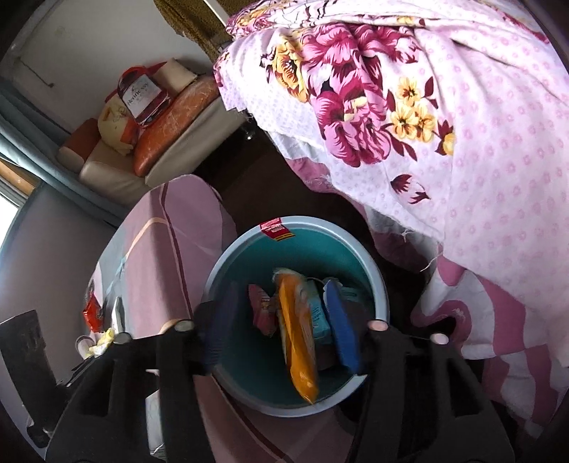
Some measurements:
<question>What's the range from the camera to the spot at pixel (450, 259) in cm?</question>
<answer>It's roughly 12.9 cm from the lens.</answer>
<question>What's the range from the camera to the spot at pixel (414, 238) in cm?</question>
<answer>It's roughly 28.3 cm from the lens.</answer>
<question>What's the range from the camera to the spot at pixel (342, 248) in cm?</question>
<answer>It's roughly 24.2 cm from the lens.</answer>
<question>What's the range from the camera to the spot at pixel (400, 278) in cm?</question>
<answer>It's roughly 43.0 cm from the lens.</answer>
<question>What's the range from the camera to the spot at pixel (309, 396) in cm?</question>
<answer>It's roughly 16.3 cm from the lens.</answer>
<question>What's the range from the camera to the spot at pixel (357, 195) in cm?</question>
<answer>It's roughly 27.1 cm from the lens.</answer>
